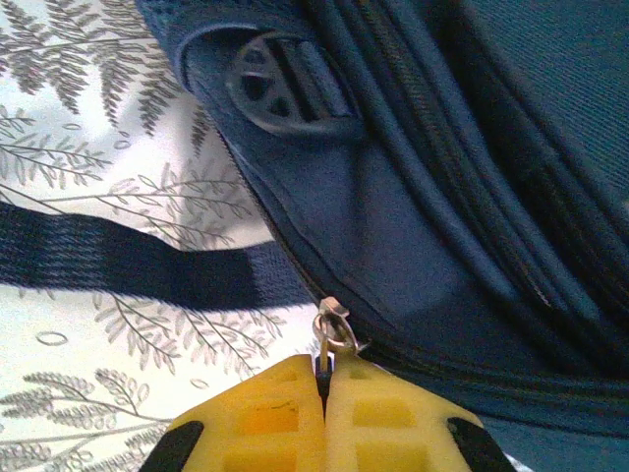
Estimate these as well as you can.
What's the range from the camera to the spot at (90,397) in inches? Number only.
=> 4.6
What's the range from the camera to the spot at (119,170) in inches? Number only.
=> 5.3
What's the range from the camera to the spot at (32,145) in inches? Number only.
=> 5.0
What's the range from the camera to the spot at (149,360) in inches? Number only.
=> 4.9
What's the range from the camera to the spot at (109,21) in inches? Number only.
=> 5.7
